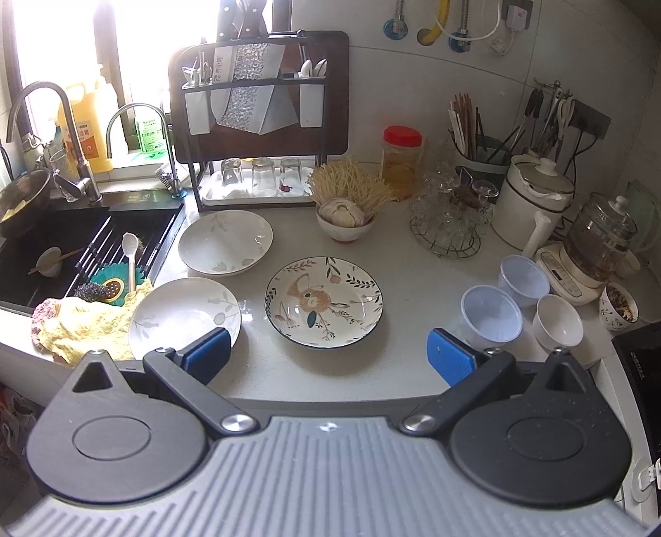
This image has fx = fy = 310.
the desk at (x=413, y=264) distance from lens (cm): 59.7
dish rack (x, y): (x=256, y=124)
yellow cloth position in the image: (x=83, y=326)
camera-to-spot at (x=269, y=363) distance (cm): 43.0
